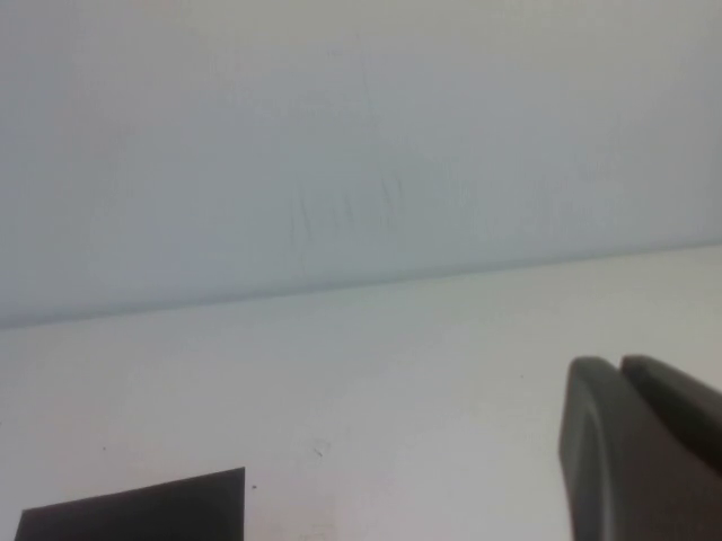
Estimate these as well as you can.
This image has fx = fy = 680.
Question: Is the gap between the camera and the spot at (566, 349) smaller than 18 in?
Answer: No.

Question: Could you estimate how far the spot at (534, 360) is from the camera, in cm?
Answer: Approximately 64.9 cm.

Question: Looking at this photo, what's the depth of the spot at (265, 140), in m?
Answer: Approximately 0.755 m.

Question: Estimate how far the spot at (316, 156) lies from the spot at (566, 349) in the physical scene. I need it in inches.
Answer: Approximately 13.4 in.

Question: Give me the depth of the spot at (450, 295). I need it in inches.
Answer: Approximately 31.1 in.

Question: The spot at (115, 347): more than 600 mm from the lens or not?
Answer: Yes.

